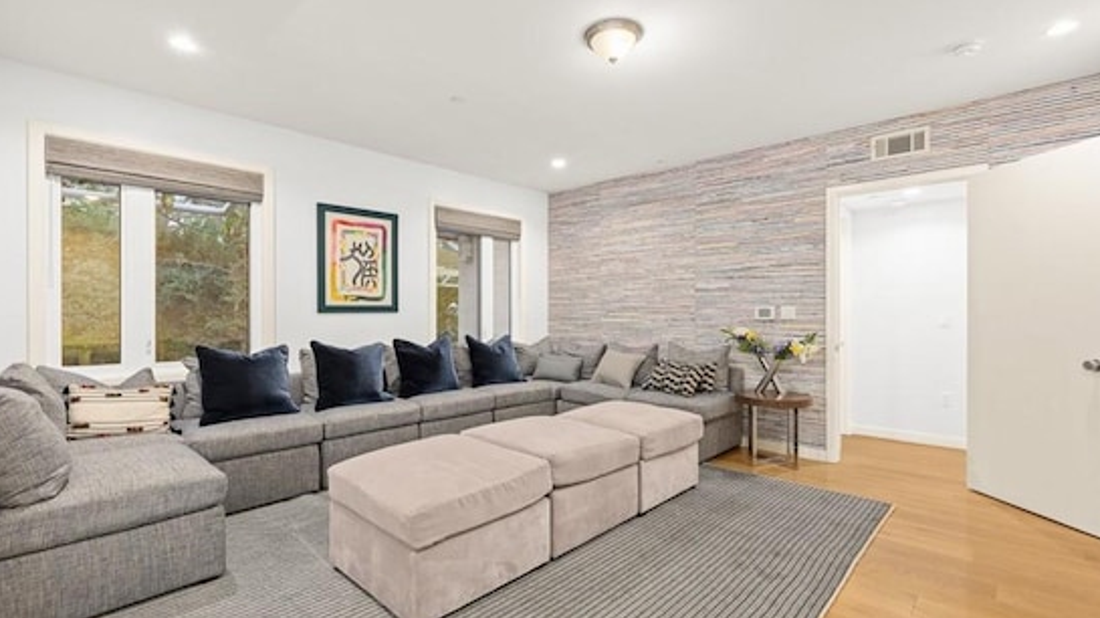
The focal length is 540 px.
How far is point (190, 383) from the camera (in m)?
3.352
